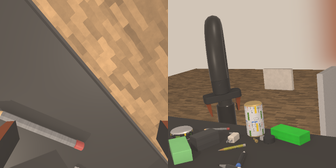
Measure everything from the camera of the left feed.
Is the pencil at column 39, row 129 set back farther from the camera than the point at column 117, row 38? nope
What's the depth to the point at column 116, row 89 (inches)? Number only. 35.2
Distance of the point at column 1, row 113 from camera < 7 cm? nope
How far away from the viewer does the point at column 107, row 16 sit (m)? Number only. 0.758
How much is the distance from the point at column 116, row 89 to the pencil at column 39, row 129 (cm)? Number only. 76.6
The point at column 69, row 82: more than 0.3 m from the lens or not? nope
